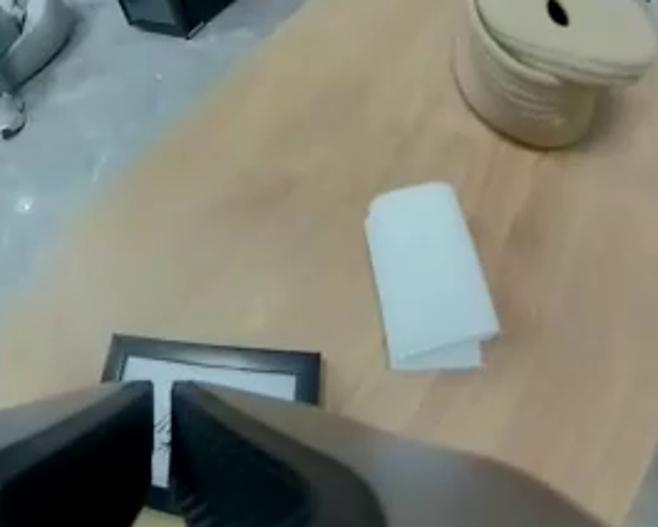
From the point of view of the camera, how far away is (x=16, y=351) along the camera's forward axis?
249 millimetres

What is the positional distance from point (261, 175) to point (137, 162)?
5.43 inches

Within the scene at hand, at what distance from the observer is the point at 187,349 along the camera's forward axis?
0.809ft

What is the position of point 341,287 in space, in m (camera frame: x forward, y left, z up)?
(0.289, -0.009, -0.017)

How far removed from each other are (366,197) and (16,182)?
1189 mm

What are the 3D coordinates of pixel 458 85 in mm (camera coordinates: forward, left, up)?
(383, -143, 173)

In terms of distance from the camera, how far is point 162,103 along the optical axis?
40.95 inches

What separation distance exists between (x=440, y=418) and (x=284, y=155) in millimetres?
245

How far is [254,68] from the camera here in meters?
0.41

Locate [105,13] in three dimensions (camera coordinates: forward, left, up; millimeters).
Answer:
(1393, 1035, 1287)

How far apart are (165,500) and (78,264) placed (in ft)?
0.70

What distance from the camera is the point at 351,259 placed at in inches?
11.77

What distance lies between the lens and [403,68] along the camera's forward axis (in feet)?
1.30

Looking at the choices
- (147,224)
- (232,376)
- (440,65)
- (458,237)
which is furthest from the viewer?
(440,65)

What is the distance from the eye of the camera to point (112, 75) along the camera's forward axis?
44.53 inches

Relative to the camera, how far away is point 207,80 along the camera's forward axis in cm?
108.0

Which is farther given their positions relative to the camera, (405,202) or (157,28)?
(157,28)

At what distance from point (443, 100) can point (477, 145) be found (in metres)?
0.06

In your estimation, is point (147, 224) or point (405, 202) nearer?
point (405, 202)

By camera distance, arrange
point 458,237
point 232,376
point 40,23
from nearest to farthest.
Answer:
1. point 232,376
2. point 458,237
3. point 40,23

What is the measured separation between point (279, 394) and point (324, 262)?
105 millimetres

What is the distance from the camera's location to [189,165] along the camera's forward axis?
340mm

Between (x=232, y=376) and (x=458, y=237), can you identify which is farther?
(x=458, y=237)
